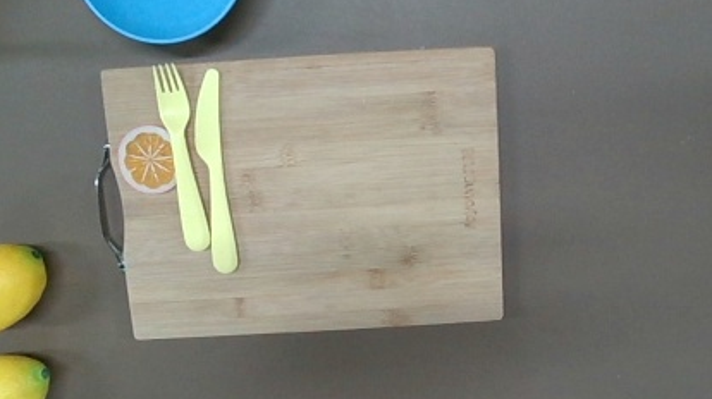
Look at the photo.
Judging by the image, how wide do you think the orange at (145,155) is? 1.7 in
